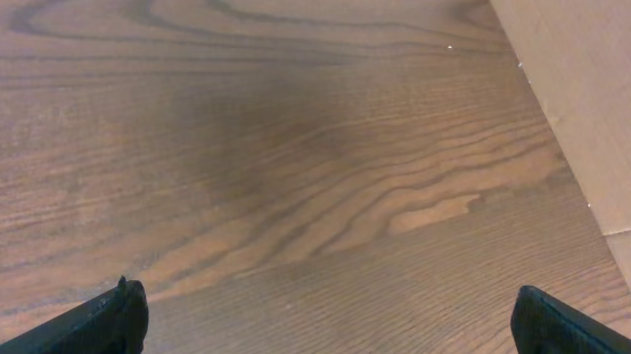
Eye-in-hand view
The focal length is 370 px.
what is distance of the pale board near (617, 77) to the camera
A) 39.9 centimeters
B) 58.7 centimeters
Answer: A
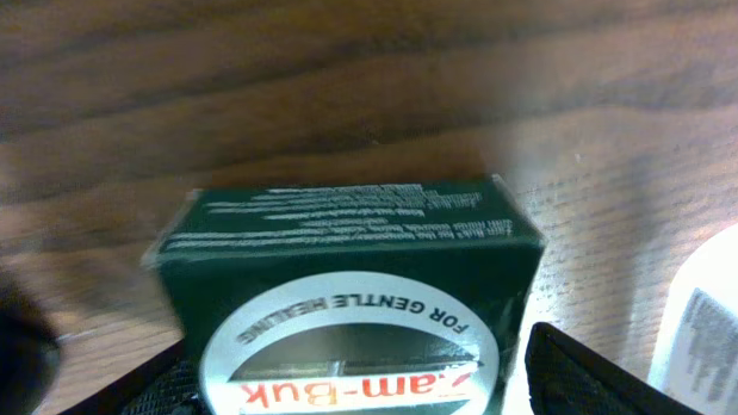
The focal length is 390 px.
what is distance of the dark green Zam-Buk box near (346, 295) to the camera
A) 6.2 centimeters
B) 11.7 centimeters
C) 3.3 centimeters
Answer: A
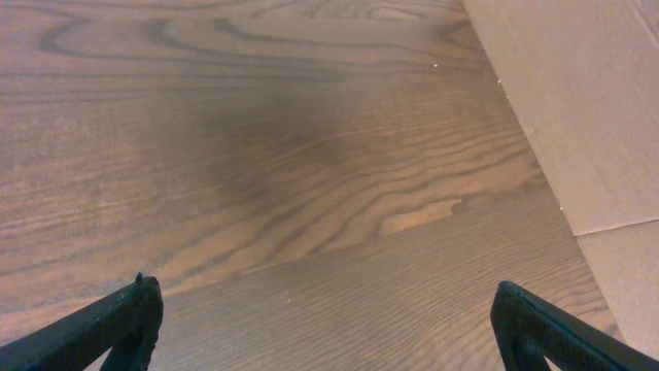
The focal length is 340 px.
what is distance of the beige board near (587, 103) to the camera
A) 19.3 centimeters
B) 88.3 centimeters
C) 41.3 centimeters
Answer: C
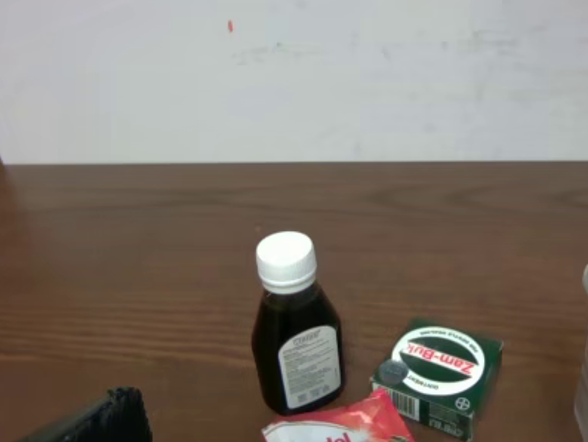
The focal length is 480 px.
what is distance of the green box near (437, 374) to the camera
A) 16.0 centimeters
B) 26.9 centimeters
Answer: B
